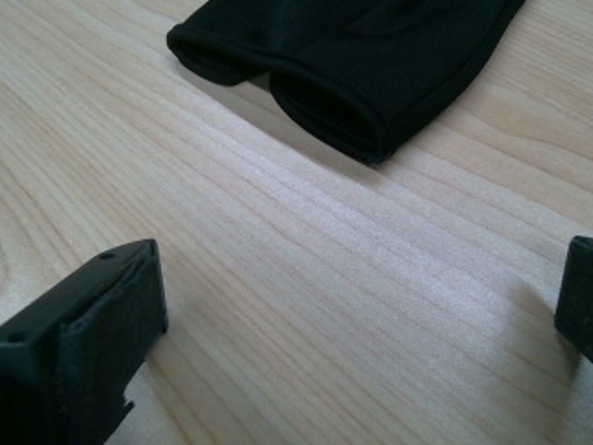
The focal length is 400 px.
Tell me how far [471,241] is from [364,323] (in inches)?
1.42

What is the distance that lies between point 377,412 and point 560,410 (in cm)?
4.0

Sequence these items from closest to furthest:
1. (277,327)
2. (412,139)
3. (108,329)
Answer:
1. (108,329)
2. (277,327)
3. (412,139)

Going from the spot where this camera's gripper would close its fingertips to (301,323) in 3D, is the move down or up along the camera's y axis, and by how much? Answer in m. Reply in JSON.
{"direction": "down", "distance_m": 0.018}

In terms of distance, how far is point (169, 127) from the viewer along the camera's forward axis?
12.5 cm

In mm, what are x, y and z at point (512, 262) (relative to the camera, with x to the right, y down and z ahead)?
(55, 10, 99)

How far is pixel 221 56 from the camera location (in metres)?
0.128

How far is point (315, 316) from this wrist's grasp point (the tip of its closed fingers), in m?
0.025

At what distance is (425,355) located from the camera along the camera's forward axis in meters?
0.091

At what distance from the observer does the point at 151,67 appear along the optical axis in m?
0.138

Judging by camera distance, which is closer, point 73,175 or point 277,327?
point 277,327

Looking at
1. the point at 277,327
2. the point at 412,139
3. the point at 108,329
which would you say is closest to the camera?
the point at 108,329

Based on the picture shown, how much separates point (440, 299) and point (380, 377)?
24 millimetres

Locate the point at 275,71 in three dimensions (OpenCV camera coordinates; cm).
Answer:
(-0.6, -4.1, 11.1)

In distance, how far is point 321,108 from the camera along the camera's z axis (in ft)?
0.382

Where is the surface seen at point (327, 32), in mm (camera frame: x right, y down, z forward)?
(9, -55, 117)

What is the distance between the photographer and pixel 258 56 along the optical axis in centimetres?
11.3

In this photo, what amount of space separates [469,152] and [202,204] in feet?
0.256

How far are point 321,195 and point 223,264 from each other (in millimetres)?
32

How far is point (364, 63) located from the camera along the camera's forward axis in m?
0.109

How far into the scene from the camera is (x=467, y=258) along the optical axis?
0.330 ft

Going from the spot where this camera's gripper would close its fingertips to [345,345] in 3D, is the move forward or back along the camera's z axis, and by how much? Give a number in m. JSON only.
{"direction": "back", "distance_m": 0.019}

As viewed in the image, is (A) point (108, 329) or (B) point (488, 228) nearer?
(A) point (108, 329)

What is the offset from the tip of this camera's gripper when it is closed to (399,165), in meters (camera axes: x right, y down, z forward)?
(0.013, -0.023, 0.003)

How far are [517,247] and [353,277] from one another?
0.044 m

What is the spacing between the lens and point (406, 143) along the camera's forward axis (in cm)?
11.8
